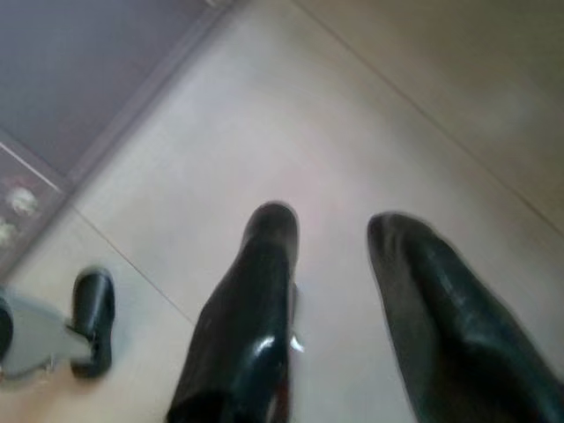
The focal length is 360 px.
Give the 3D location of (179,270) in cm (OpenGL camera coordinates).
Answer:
(-19.1, -11.6, -66.1)

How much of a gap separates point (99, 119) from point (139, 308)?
366 millimetres

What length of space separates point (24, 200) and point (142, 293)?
287mm

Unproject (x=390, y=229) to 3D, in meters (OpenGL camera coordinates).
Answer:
(0.026, -0.005, -0.085)

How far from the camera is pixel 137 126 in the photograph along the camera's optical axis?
0.675 metres

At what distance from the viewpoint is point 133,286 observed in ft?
2.166

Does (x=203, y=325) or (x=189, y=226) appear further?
(x=189, y=226)

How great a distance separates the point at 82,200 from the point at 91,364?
0.299 m

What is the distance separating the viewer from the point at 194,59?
2.240ft

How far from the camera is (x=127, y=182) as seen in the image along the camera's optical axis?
67.2 centimetres

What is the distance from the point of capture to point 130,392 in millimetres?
646

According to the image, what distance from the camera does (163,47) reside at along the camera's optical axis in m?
0.687

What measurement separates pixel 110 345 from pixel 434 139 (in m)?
0.727

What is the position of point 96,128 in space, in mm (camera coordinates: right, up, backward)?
(-354, 151, -677)

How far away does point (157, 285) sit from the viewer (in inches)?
25.98

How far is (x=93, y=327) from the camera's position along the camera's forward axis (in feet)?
1.972

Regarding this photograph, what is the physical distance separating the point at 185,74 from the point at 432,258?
701mm

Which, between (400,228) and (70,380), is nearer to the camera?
(400,228)

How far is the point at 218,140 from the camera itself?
673 mm

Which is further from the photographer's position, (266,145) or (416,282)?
(266,145)

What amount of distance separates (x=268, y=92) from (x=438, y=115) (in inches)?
13.52
